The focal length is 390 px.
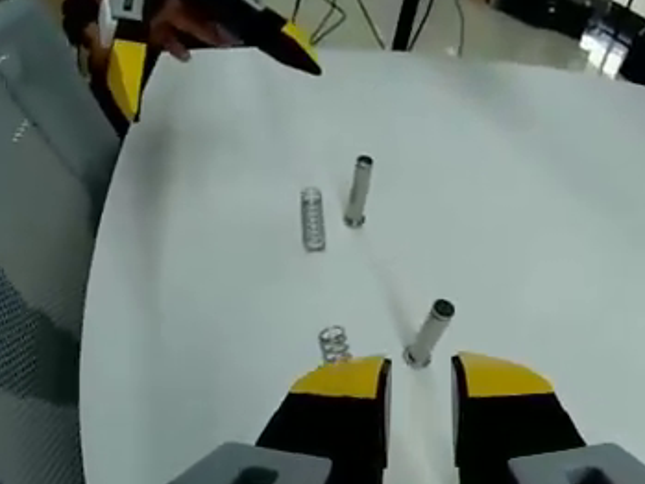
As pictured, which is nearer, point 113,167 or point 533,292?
point 533,292

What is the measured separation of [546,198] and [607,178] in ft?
0.428

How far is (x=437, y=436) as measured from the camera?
19.1cm

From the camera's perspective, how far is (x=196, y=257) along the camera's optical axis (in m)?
0.264

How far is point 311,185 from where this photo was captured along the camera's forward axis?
32.3cm

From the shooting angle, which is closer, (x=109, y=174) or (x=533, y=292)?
(x=533, y=292)

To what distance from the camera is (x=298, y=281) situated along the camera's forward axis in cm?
25.8

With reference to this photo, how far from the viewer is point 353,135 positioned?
1.241 feet

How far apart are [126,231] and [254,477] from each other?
0.253 m

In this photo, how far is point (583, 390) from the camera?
0.668 feet

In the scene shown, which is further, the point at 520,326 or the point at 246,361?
the point at 520,326

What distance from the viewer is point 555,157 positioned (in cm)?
39.0

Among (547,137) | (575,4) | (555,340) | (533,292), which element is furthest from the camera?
(575,4)

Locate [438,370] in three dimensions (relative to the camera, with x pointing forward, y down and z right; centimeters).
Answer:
(21.9, 7.9, 6.6)

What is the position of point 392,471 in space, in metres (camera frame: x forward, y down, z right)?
(0.177, 0.122, 0.029)

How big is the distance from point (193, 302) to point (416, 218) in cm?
18.1

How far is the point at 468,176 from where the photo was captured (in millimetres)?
349

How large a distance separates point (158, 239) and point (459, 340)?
0.219 meters

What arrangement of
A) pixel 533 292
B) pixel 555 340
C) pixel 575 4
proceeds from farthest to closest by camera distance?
1. pixel 575 4
2. pixel 533 292
3. pixel 555 340

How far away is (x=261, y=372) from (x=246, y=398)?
1.8cm

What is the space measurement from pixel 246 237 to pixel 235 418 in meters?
0.130

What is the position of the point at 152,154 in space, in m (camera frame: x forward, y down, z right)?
(0.333, -0.074, -0.161)

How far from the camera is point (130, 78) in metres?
0.181
